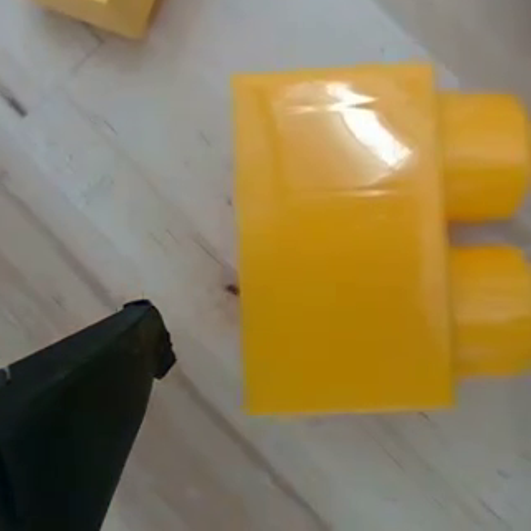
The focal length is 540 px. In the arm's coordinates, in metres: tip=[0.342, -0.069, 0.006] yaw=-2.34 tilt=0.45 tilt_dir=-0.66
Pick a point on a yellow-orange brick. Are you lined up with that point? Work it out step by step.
Yellow-orange brick: at (371, 234)
Where the gripper would land: (354, 327)
Offset right in the image ≈ 0.002 m
Offset up in the image ≈ 0.018 m
Image right, in the arm's axes = (cos(yaw), sin(yaw)) = (cos(-2.34), sin(-2.34)) = (-0.696, -0.718)
Image up, in the arm's axes = (-sin(yaw), cos(yaw)) = (0.718, -0.696)
Move = offset right * image right + offset up * image up = 0.002 * (-0.696, -0.718) + 0.018 * (0.718, -0.696) = (0.012, -0.014) m
Target = tip + move = (0.342, -0.069) + (0.012, -0.014) = (0.354, -0.083) m
Length of the move = sqrt(0.012^2 + (-0.014)^2) = 0.018 m
Lined up (within 0.02 m)? 0.018 < 0.02, so yes
